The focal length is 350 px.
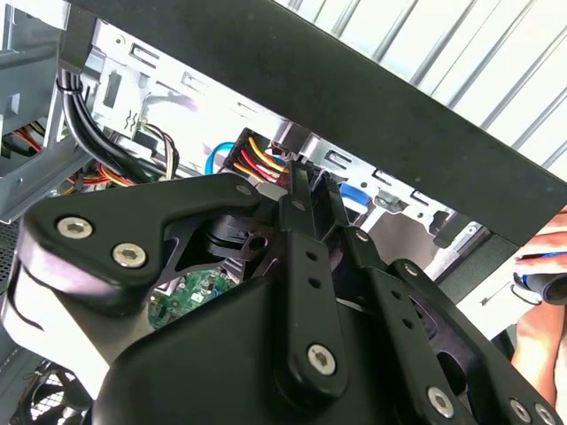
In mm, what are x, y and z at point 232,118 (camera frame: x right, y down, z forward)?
(-21, -39, 150)

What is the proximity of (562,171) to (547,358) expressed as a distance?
31.8 cm

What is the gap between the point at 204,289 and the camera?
410mm

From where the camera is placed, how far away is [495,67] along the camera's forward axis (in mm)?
296

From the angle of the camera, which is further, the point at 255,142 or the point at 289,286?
the point at 255,142

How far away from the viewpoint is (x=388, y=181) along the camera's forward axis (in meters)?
0.162

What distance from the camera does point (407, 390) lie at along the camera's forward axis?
0.067 metres

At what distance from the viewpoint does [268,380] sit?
0.208 feet

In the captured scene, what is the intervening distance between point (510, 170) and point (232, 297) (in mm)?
139

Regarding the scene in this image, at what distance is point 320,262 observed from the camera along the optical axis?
0.092 m

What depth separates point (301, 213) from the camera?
117mm

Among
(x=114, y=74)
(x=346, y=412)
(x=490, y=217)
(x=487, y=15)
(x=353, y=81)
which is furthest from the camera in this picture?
(x=487, y=15)

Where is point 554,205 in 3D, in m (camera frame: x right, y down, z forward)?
(0.125, -0.002, 0.160)

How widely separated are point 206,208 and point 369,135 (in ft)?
0.272

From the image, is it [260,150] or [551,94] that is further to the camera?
[551,94]

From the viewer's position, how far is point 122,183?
0.243m

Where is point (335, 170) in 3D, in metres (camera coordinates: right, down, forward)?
(0.024, -0.018, 0.160)

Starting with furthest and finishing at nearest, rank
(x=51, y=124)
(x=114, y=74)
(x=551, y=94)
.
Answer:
(x=551, y=94), (x=114, y=74), (x=51, y=124)

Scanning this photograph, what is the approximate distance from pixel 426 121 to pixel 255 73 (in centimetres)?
7.2

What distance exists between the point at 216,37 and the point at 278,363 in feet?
0.385

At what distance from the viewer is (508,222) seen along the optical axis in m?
0.165

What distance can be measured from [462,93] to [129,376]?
0.336 metres

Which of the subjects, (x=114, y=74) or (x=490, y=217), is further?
(x=114, y=74)
